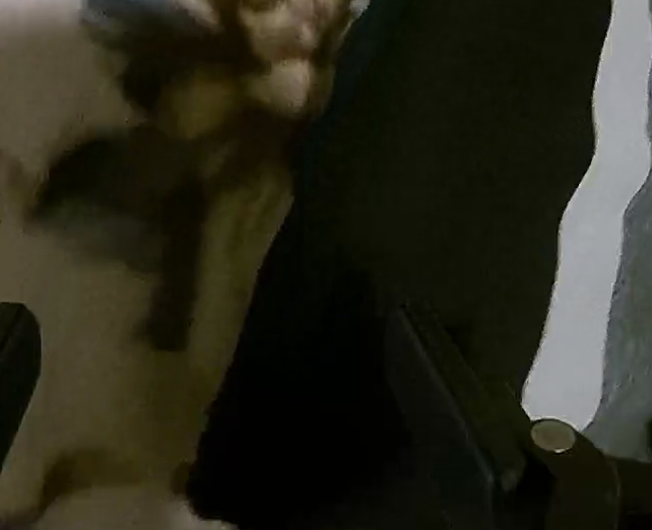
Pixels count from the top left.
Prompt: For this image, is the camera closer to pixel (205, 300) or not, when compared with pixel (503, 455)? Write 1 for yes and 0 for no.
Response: 0

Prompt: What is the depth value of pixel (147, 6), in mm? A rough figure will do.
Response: The camera is 138 mm from pixel (147, 6).

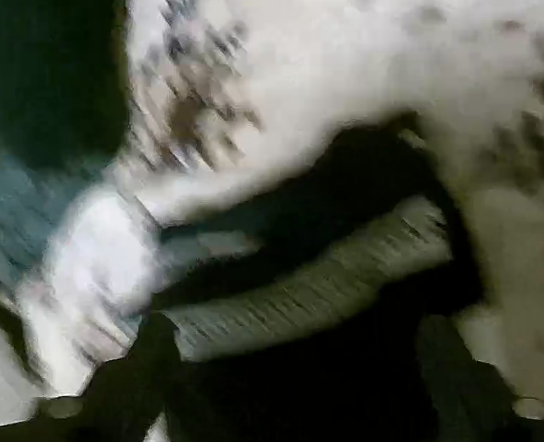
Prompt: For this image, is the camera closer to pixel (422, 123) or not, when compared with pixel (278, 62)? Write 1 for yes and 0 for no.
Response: 1

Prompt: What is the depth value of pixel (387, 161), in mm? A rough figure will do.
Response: The camera is 227 mm from pixel (387, 161).

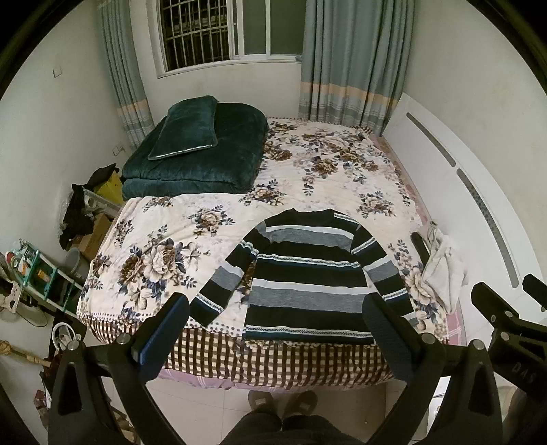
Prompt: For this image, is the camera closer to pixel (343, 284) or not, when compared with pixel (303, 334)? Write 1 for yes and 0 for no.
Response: 0

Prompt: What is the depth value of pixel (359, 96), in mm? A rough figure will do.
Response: The camera is 1355 mm from pixel (359, 96).

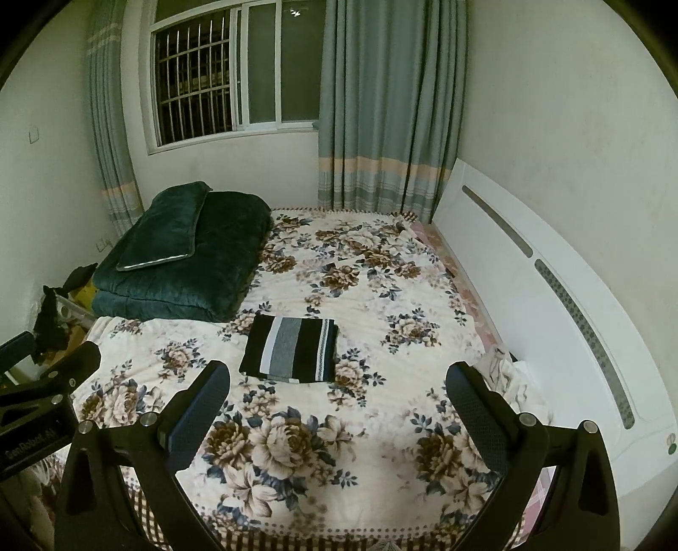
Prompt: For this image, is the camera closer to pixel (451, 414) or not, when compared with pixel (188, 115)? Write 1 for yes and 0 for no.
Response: 1

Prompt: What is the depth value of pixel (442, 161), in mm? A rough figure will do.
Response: The camera is 1404 mm from pixel (442, 161).

